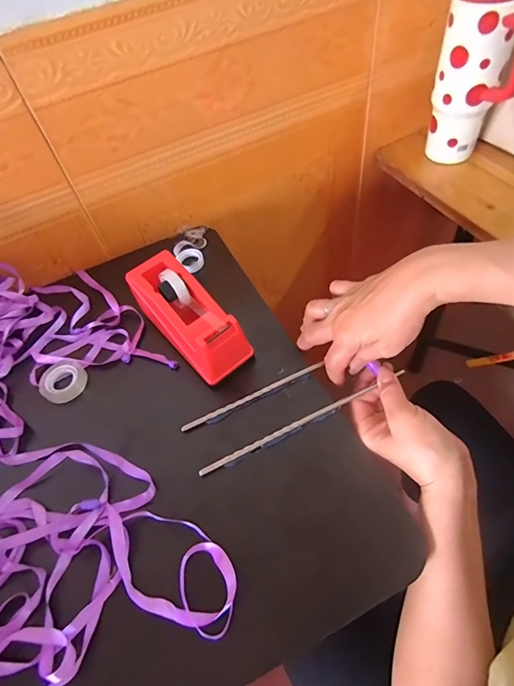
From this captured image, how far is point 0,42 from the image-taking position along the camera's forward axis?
0.380 meters

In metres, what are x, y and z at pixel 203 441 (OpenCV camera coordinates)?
(-0.052, 0.096, 0.386)

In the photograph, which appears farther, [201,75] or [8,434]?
[201,75]

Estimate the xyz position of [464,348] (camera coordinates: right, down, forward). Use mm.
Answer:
(585, 15, 1117)

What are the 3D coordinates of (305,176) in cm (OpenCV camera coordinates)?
(7.9, -27.4, 65.3)

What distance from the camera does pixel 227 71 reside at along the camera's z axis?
0.494m

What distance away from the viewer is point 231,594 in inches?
11.83

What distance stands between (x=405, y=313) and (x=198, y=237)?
0.331 metres

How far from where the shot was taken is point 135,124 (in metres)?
0.486

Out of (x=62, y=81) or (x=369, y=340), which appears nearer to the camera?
(x=369, y=340)

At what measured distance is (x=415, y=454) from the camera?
33.8 centimetres

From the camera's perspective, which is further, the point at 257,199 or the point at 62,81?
the point at 257,199

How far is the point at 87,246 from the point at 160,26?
0.283 m

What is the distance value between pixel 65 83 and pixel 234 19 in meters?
0.204

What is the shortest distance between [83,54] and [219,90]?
165mm

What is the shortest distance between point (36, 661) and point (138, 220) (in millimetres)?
506

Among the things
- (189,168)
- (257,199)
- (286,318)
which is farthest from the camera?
(286,318)

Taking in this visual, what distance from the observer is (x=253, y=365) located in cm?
43.4

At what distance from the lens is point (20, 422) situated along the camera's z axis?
419mm

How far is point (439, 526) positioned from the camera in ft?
1.045

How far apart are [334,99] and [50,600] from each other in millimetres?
687

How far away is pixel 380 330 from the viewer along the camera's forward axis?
34.0cm

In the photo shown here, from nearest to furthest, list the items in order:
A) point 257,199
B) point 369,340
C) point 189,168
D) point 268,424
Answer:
point 369,340, point 268,424, point 189,168, point 257,199
